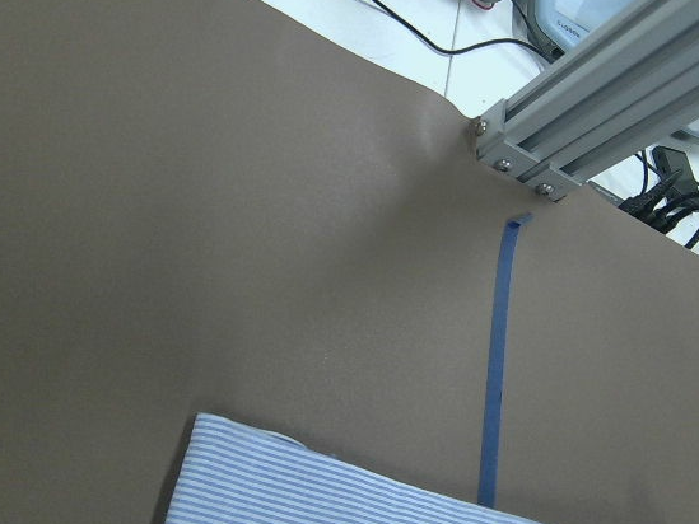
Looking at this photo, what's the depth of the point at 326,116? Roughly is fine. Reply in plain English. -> Its depth is about 307 millimetres.
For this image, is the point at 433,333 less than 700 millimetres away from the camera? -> yep
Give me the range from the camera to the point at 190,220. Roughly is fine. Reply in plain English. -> Close to 251 millimetres.
